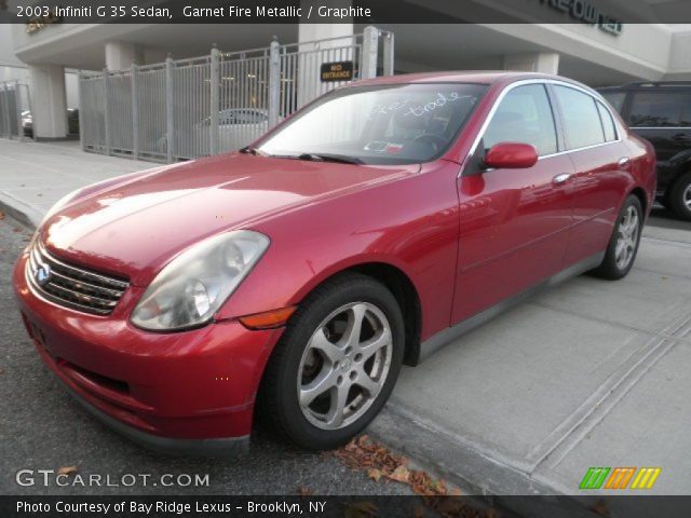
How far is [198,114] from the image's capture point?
39.8 ft

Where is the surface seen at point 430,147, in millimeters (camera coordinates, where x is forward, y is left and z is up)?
(2867, -434, 572)

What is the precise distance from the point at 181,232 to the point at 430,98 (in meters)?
1.73

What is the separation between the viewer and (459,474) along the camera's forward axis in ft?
7.03

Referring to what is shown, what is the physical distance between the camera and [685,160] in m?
7.64

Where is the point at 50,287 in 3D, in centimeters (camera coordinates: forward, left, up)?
(221, 117, -11)

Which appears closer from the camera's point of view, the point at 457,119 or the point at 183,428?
the point at 183,428

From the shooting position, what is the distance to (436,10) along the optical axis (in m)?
12.8

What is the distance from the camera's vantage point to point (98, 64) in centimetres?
2502

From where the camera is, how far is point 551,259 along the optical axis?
3.48 metres

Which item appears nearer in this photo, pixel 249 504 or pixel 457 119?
pixel 249 504

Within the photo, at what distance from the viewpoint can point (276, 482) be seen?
2123 mm

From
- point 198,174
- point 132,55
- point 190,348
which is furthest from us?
point 132,55

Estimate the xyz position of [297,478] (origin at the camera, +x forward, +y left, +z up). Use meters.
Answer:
(2.15, 0.18, -0.84)

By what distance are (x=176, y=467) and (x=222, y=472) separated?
18 cm

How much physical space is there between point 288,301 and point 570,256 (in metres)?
2.46

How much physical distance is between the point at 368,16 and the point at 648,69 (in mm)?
14839

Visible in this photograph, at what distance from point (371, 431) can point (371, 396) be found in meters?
0.17

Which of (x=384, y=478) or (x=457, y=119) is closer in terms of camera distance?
(x=384, y=478)

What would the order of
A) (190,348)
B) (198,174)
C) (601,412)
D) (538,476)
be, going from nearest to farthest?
(190,348)
(538,476)
(601,412)
(198,174)

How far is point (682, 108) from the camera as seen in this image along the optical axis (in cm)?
766

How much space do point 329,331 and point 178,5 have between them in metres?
13.7

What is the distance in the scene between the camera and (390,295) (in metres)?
2.39
